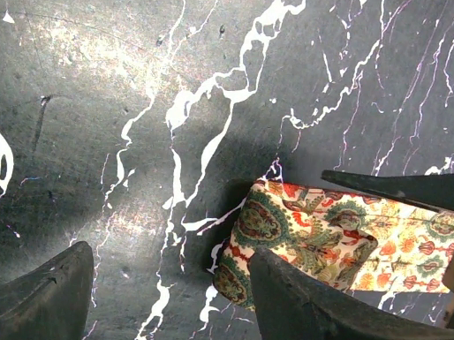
Laterally, the patterned cloth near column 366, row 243 lies away from the gripper tips by 10 cm right.
For the fingertips to be even with the patterned cloth, the arm must advance 3 cm.
